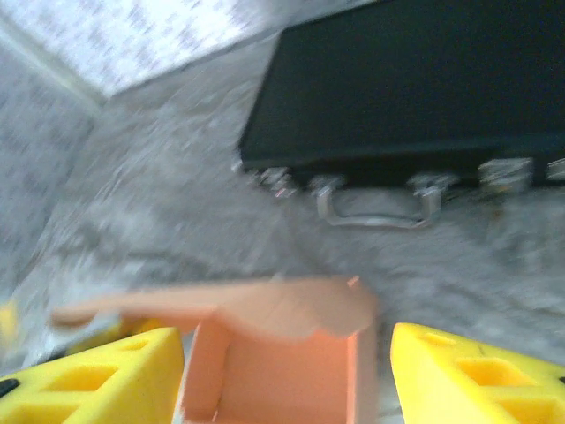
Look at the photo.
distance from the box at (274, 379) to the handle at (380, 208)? Roughly 17.7cm
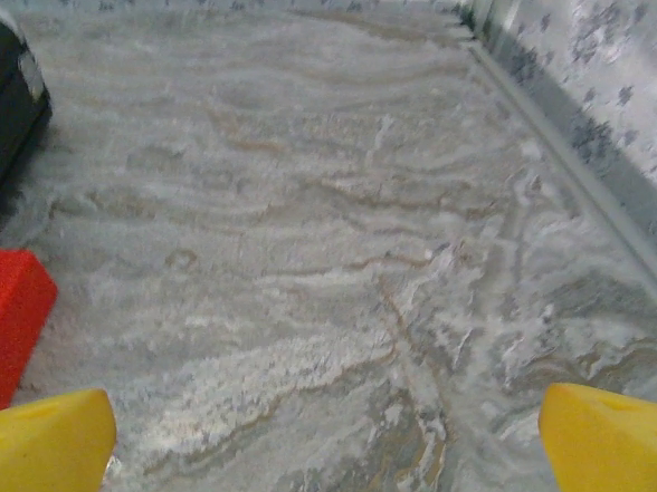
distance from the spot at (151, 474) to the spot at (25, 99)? Roughly 19.7cm
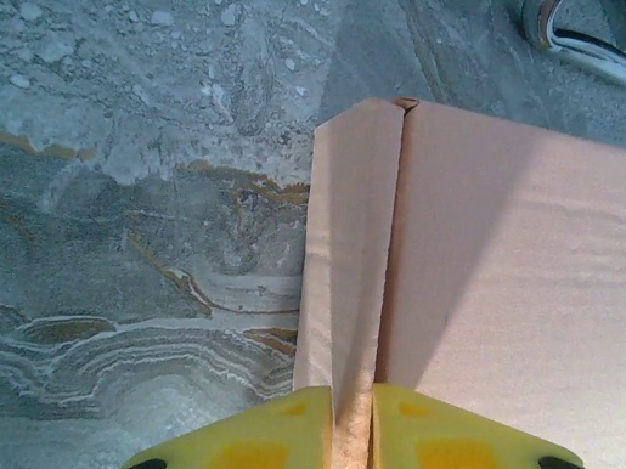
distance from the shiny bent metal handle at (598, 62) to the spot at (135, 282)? Roughly 18.3cm
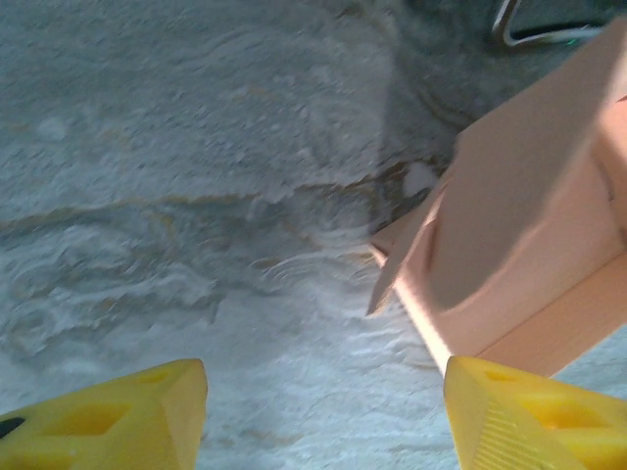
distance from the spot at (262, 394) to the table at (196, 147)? Roughly 13.7cm
